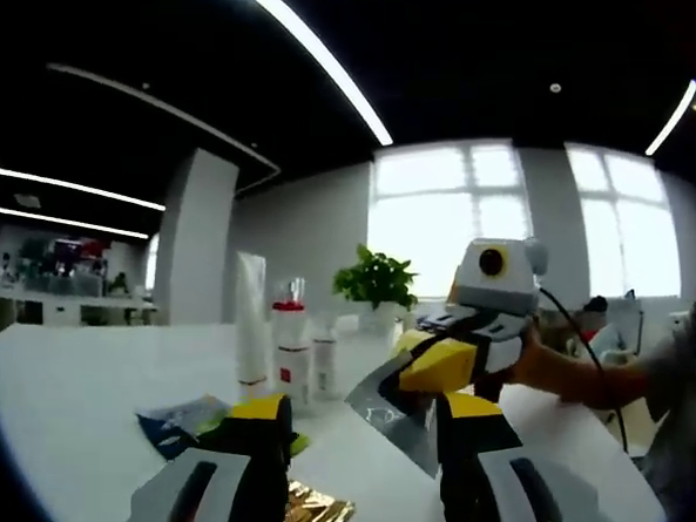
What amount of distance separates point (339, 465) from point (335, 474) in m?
0.014

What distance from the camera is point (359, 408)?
98 mm

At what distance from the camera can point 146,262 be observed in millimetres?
3691

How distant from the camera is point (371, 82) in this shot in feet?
6.102

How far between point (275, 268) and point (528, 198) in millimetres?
3042

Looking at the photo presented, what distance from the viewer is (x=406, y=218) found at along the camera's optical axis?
254.1cm

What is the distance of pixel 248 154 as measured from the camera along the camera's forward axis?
2664 millimetres

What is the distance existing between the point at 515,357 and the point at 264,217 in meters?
3.536

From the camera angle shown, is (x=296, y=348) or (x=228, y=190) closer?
(x=296, y=348)

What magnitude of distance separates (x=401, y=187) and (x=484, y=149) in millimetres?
1065

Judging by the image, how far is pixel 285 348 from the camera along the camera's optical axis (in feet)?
0.817

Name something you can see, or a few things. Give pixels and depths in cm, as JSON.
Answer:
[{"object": "silvery sachet", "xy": [384, 411], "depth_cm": 10.0}]

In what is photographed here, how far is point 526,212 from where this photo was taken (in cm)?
198.0

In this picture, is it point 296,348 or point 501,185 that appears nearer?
point 296,348

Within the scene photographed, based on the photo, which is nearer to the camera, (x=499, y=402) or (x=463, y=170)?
(x=499, y=402)

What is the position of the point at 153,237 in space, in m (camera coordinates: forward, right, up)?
(3.756, -3.806, 0.551)

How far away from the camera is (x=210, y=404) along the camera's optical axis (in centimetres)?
22.7

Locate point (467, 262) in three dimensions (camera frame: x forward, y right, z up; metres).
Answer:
(0.204, 0.106, 0.000)
